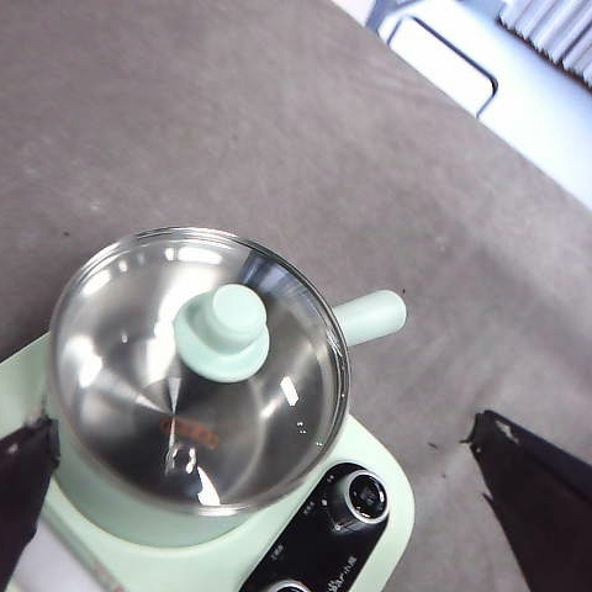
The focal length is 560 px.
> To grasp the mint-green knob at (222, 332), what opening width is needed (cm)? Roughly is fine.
4
